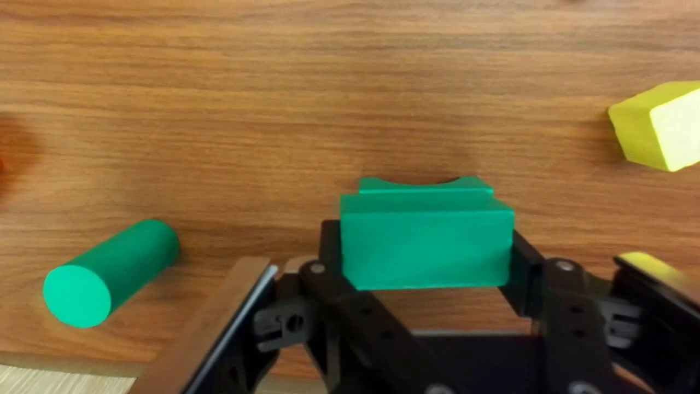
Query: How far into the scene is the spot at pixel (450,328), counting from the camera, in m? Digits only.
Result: 0.238
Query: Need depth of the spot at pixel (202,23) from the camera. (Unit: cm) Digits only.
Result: 20.5
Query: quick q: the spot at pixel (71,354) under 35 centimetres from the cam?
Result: Yes
